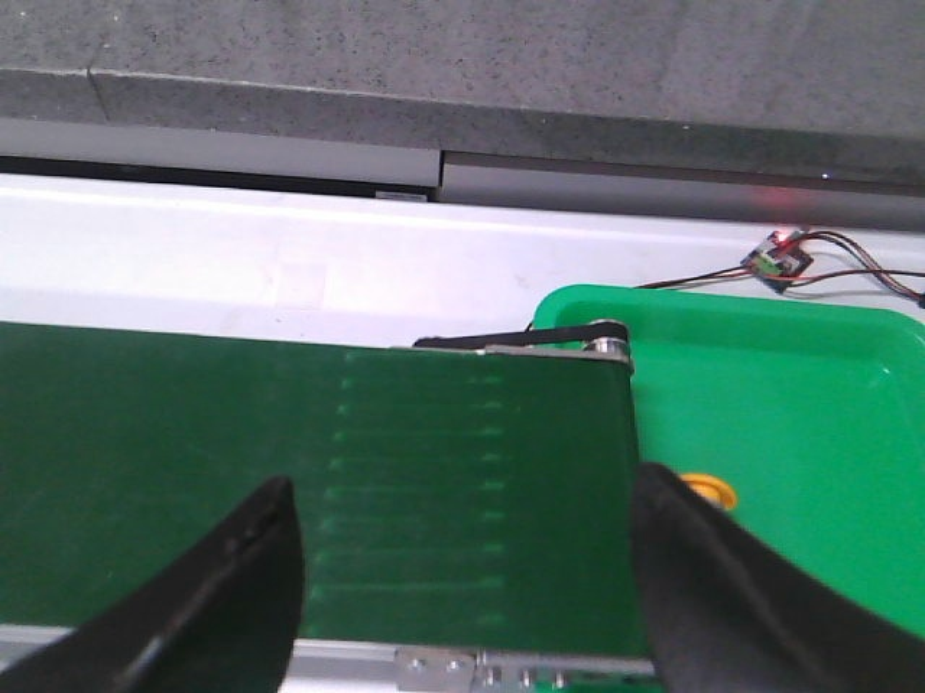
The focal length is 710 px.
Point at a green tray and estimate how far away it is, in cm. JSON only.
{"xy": [810, 404], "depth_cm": 44.9}
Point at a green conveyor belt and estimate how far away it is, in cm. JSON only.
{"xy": [291, 461], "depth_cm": 33.3}
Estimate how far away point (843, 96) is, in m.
0.491
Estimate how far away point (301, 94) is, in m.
0.457
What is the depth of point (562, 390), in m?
0.365
